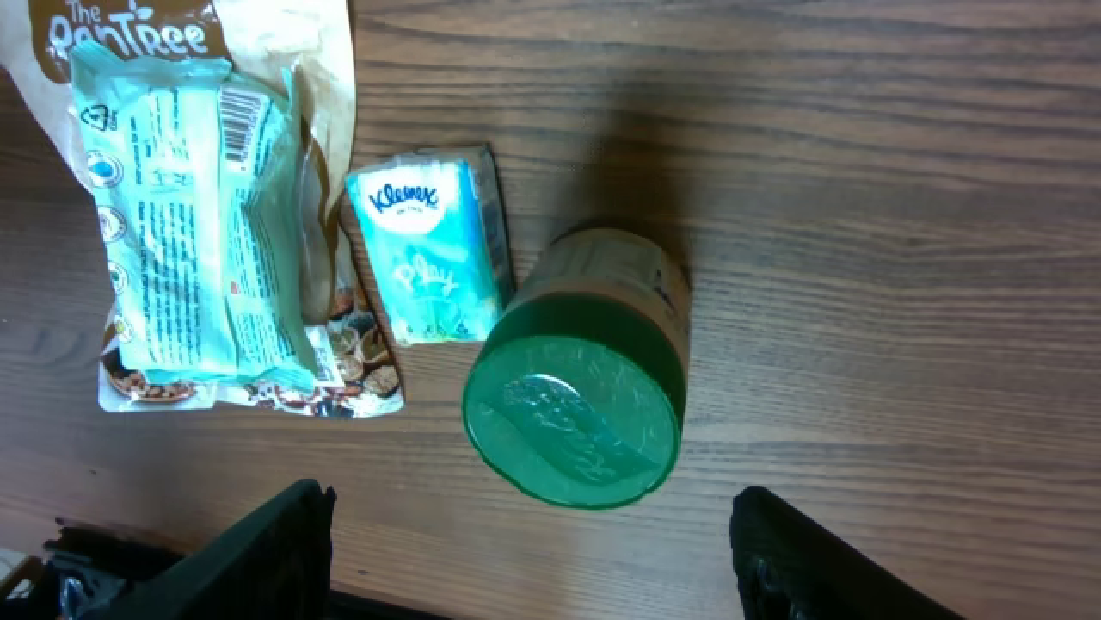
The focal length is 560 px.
Question: Not the length, the width: how wide is the small teal pack @ (425,197)?
Answer: 0.054 m

Question: For my lab report, what is the width of the lid @ (575,386)?
Answer: 0.062 m

Question: Please determine how far apart the small teal pack @ (425,197) and the lid @ (575,386) are.
Answer: 0.094 m

Question: Is it the small teal pack @ (425,197) or the lid @ (575,386) that's farther from the camera?
Answer: the small teal pack

